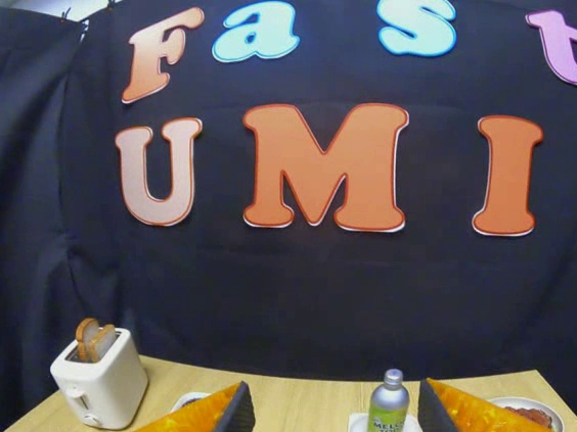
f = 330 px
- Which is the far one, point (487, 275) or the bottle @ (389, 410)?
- That would be point (487, 275).
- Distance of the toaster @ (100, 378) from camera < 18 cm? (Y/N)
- N.
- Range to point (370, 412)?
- I'd estimate 41.2 cm.
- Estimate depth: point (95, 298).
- That's 93.1 cm.
